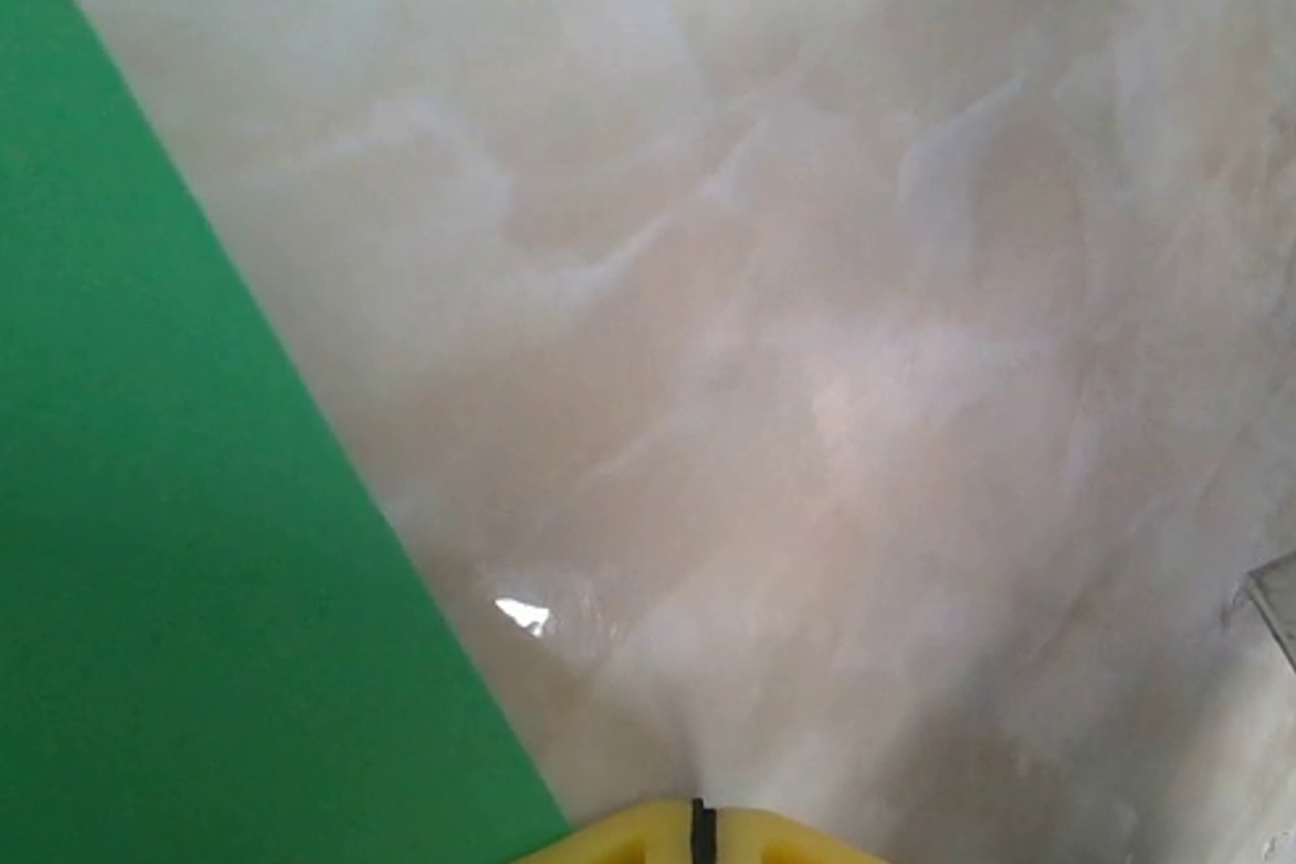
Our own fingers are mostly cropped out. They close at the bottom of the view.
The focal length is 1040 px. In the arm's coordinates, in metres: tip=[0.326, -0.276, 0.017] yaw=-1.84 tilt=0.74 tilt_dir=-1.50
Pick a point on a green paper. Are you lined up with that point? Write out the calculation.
Green paper: at (190, 736)
Spot straight below the gripper: (681, 845)
Offset right in the picture ≈ -0.041 m
Offset up in the picture ≈ 0.026 m
Picture right, in the arm's axes = (cos(yaw), sin(yaw)) = (cos(-1.84), sin(-1.84)) = (-0.266, -0.964)
Picture up, in the arm's axes = (-sin(yaw), cos(yaw)) = (0.964, -0.266)
Move = offset right × picture right + offset up × picture up = -0.041 × (-0.266, -0.964) + 0.026 × (0.964, -0.266) = (0.036, 0.033) m
Target = tip + move = (0.326, -0.276) + (0.036, 0.033) = (0.362, -0.243) m
Length of the move = √(0.036² + 0.033²) = 0.049 m
Lined up (within 0.02 m)? 0.049 ≥ 0.02, so no
